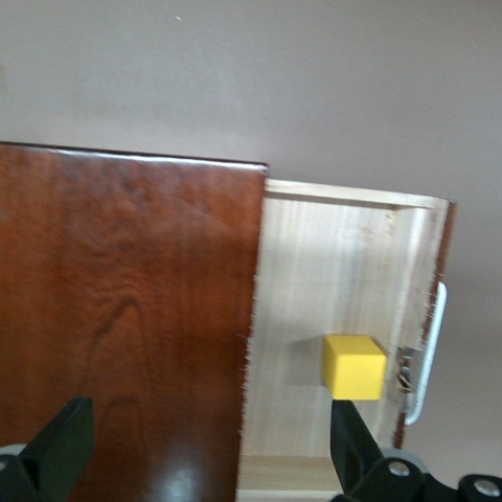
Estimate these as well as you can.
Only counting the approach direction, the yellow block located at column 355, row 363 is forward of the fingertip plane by 23 centimeters.
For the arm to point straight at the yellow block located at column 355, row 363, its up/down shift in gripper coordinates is 6 centimeters down.
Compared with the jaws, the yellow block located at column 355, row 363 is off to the right.
